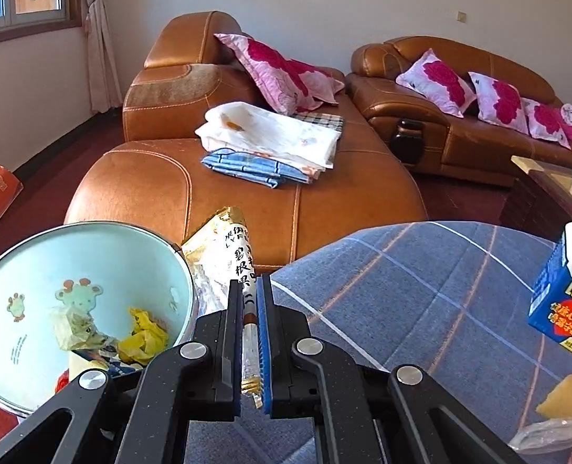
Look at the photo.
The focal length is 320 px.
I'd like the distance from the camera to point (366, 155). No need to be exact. around 101 cm
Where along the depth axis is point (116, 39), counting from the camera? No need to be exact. around 200 cm
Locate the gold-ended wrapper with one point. (233, 250)
